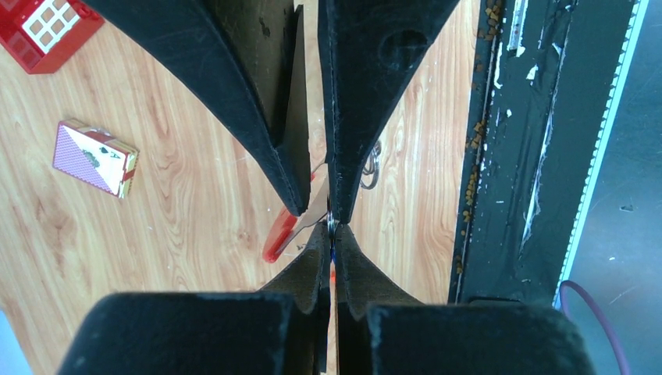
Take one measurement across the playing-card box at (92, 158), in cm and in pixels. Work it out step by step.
Physical size ≈ 7.0 cm
Edges: (82, 181), (105, 131)
Size in pixels = √((105 - 82)² + (181 - 131)²) = 55 px
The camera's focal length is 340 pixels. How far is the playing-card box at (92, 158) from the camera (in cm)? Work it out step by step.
Depth = focal length × physical size / size in pixels = 340 × 7.0 / 55 = 43.3 cm
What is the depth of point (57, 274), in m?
0.51
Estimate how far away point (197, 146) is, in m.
0.41
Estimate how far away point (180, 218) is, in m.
0.45
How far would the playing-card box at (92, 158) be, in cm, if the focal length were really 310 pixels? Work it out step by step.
Depth = focal length × physical size / size in pixels = 310 × 7.0 / 55 = 39.5 cm
